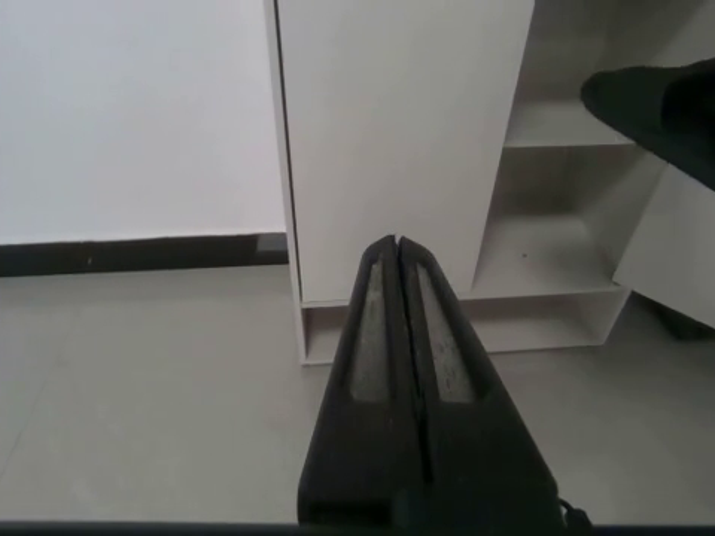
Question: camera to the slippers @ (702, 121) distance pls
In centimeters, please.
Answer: 30.6 cm

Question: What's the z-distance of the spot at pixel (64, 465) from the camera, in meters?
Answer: 0.554 m

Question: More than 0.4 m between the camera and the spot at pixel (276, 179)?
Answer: yes

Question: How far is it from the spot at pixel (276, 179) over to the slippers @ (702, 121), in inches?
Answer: 21.0 in

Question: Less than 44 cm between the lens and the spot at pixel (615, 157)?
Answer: no

